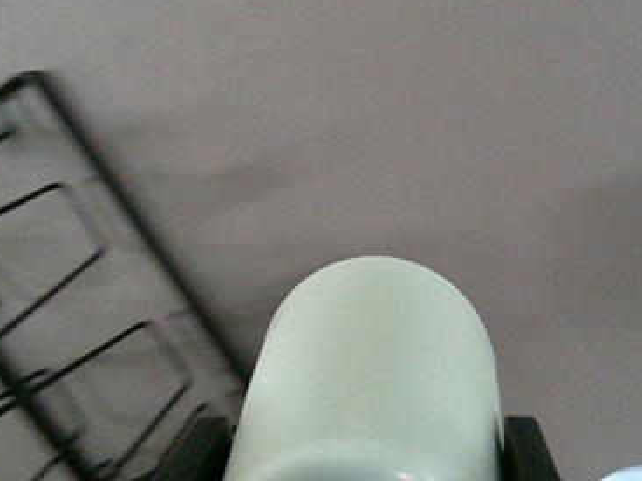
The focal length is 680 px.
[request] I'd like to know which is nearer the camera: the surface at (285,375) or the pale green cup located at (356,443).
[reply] The pale green cup located at (356,443).
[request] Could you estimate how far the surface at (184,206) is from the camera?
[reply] 14.6 inches.
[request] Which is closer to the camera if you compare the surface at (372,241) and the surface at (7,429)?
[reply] The surface at (372,241).
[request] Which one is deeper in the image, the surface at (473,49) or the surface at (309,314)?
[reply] The surface at (473,49).
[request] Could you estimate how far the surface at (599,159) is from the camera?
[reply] 12.7 inches.
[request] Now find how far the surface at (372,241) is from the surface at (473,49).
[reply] 4.4 inches.
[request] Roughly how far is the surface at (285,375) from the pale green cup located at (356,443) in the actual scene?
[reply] 1.3 inches.
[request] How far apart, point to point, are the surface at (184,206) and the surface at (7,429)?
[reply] 7.5 inches.
